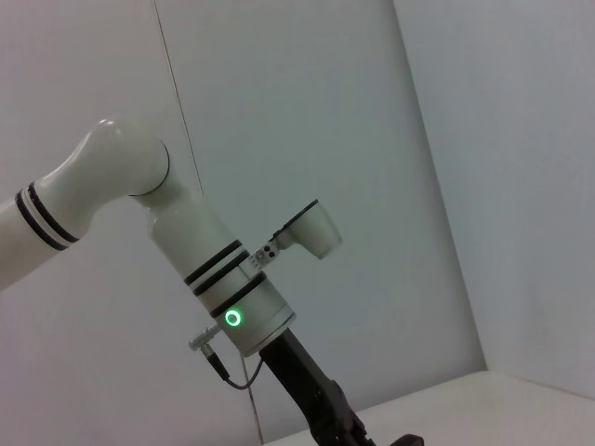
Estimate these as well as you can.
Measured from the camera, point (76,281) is 32.9 inches away.
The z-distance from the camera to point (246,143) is 35.4 inches.
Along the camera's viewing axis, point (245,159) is 35.4 inches out.
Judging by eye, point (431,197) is 37.8 inches from the camera.
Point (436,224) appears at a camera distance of 37.7 inches.
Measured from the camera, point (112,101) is 33.7 inches away.
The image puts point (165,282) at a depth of 33.9 inches.
